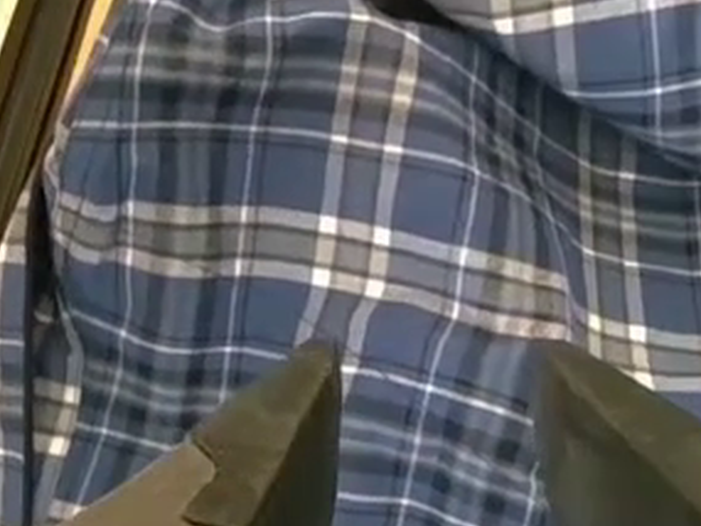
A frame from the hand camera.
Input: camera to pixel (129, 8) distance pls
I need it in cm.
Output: 23.2 centimetres from the camera.
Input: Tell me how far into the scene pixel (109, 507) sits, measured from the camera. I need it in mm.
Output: Roughly 63 millimetres from the viewpoint.
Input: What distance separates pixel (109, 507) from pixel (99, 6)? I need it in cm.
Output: About 29.5 centimetres.
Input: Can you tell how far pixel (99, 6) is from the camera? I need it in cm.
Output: About 31.9 centimetres.
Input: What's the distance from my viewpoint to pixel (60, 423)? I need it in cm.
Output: Pixel (60, 423) sits about 26.2 centimetres away.
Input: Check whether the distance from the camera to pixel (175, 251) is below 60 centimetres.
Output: Yes
